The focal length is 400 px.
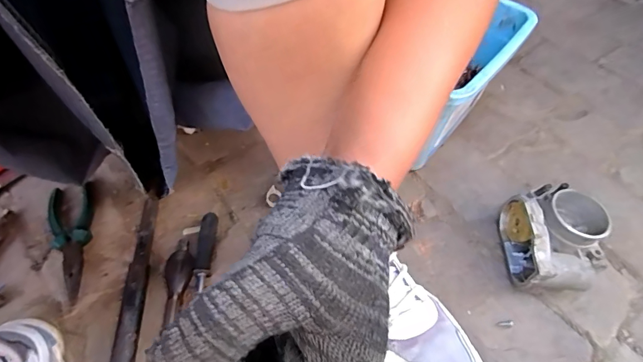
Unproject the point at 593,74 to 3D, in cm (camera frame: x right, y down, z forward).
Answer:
(48.7, -19.3, 76.4)

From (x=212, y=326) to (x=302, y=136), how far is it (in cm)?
17.2

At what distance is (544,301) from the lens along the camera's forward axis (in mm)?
488

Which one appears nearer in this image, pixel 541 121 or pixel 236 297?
pixel 236 297

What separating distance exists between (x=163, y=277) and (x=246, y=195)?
15.4cm

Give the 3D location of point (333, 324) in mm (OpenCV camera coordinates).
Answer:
(4, 54, 150)

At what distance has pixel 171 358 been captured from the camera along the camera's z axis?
13.3 centimetres

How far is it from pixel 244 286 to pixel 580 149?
666mm

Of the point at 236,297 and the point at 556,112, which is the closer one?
the point at 236,297

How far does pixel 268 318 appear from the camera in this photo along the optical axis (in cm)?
14.2

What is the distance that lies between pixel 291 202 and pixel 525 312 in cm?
41.5

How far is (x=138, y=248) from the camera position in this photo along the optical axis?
47.6cm

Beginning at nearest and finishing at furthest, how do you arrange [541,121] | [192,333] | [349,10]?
[192,333], [349,10], [541,121]

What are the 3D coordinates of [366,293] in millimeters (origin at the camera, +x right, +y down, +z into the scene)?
(17, 44, 158)

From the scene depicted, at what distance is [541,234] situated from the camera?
0.467 meters

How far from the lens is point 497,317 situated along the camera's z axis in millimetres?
469

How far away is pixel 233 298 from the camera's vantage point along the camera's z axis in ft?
0.459

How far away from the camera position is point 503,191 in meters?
0.575

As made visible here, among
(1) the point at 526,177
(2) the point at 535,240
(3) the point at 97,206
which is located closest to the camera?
(2) the point at 535,240

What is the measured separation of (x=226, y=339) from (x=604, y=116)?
756 mm

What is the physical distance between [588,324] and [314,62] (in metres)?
0.448

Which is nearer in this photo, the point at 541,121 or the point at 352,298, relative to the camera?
the point at 352,298

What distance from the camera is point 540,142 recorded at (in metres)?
0.654
